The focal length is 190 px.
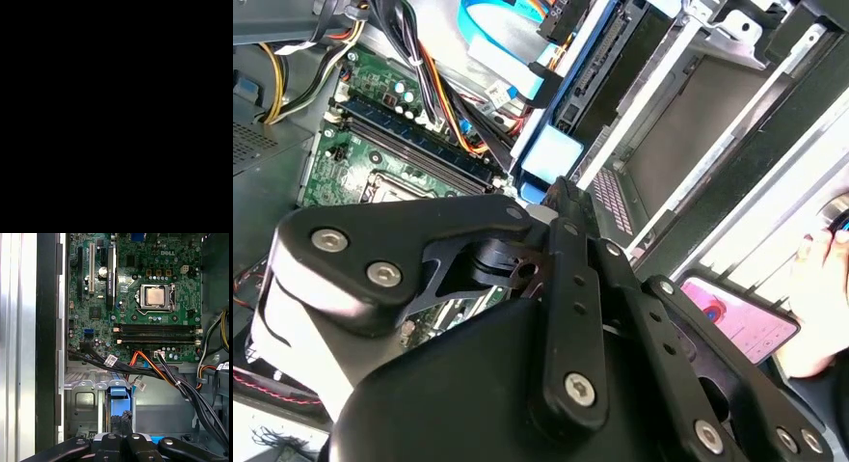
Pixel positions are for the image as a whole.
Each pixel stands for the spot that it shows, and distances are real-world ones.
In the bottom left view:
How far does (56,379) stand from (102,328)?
17.4 cm

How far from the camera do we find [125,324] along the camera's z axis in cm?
33.7

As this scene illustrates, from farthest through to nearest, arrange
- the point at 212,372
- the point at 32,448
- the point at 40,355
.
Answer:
the point at 32,448
the point at 212,372
the point at 40,355

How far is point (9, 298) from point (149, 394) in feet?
1.059

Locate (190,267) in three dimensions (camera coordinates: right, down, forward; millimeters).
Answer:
(143, -150, 356)

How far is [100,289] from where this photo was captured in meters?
0.341

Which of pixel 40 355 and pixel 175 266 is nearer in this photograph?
pixel 40 355

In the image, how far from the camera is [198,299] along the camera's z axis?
35.7cm

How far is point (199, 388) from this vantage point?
323mm

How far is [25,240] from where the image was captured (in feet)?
1.151

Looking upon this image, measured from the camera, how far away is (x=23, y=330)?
34.8 centimetres

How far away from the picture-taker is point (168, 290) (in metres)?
0.349

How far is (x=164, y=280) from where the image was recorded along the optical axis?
0.349 m

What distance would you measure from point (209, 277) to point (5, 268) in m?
0.378

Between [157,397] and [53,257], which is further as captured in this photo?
[157,397]

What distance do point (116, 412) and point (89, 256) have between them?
27.4cm

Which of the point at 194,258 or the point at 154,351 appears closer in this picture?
the point at 154,351

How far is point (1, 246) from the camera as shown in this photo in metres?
0.347

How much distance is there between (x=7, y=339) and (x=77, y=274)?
177mm

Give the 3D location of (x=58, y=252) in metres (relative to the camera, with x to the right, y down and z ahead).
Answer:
(-0.056, -0.094, 0.185)

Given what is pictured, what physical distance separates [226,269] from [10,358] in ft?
1.315

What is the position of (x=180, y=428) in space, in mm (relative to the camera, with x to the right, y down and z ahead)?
(128, 159, 369)

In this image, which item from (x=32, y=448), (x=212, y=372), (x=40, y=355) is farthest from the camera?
(x=32, y=448)
